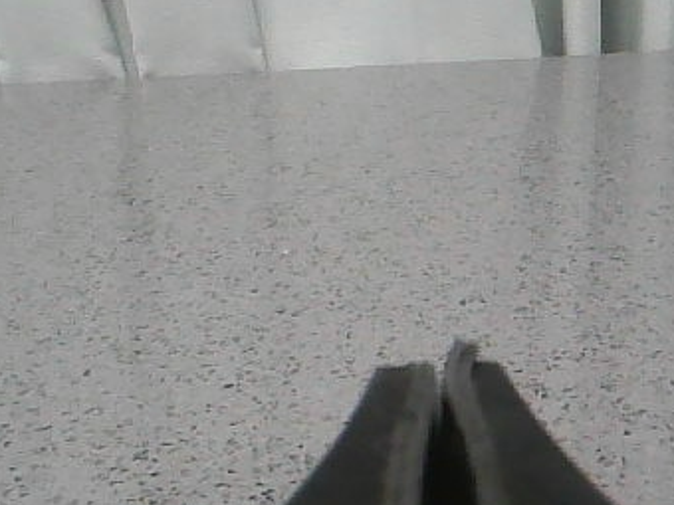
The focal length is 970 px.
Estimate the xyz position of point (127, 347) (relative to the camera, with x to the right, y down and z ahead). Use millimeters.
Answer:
(-69, 32, 338)

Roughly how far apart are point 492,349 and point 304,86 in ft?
1.19

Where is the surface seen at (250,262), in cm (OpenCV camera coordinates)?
(-3.4, 0.4, 39.1)

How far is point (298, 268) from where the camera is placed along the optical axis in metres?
0.38

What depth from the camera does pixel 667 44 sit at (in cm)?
67.9

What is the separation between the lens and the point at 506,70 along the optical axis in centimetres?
64.4

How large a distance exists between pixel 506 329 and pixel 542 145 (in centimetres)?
19.7

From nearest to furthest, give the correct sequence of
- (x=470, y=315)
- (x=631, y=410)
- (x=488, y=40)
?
(x=631, y=410) < (x=470, y=315) < (x=488, y=40)

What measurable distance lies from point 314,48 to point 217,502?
47.3cm

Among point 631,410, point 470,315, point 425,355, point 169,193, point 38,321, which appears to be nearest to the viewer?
point 631,410

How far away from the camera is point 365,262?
15.05 inches

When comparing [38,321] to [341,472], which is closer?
[341,472]

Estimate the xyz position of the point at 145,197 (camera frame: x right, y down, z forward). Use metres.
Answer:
(-0.090, -0.027, 0.473)

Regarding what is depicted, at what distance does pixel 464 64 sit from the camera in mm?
669

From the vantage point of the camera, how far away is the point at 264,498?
25.7 cm

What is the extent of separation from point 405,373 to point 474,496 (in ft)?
0.10

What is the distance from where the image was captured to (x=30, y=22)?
0.67 meters

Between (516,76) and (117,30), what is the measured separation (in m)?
0.27

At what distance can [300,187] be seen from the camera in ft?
1.53

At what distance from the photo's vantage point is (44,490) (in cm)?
27.0

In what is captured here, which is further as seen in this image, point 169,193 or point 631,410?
point 169,193

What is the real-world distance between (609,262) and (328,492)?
294mm
